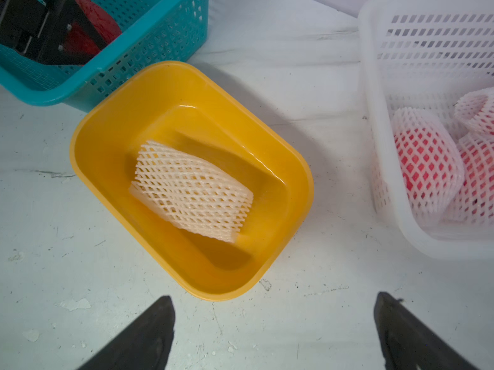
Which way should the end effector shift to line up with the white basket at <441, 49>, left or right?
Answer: right
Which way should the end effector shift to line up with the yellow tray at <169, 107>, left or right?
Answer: left
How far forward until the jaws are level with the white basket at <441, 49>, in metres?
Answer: around 0.266 m
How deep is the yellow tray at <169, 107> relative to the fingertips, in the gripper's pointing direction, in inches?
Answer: around 9.6 in
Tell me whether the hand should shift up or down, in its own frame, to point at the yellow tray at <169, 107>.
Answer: up
